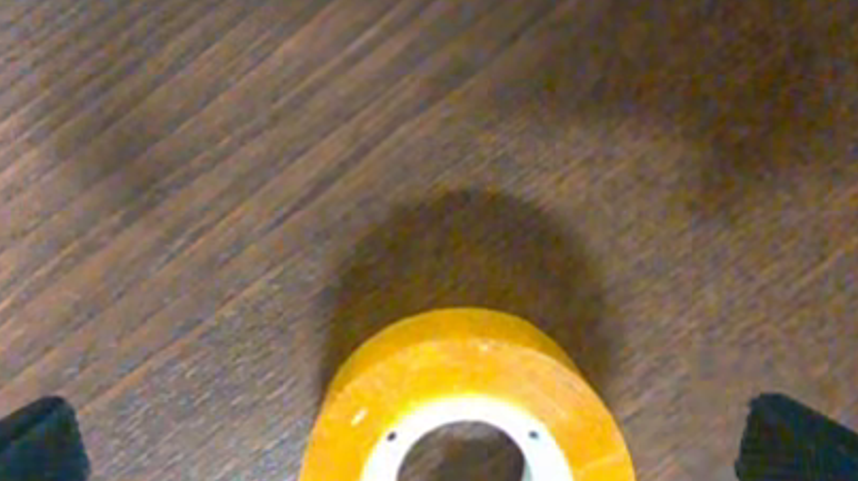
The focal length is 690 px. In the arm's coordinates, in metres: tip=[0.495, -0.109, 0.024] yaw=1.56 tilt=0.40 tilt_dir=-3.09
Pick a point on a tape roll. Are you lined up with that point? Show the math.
Tape roll: pixel (458, 365)
Where the gripper would land: (416, 395)
Gap right in the picture ≈ 0.007 m
Gap up in the picture ≈ 0.005 m
Picture right, in the arm's axes = (cos(yaw), sin(yaw)) = (cos(1.56), sin(1.56)) = (0.011, 1.000)
Picture up, in the arm's axes = (-sin(yaw), cos(yaw)) = (-1.000, 0.011)
Move = gap right × picture right + gap up × picture up = 0.007 × (0.011, 1.000) + 0.005 × (-1.000, 0.011) = (-0.005, 0.007) m
Goal = tip + move = (0.495, -0.109) + (-0.005, 0.007) = (0.490, -0.102) m
Length of the move = √((-0.005)² + 0.007²) = 0.009 m
Lined up (within 0.02 m)? 0.009 < 0.02, so yes
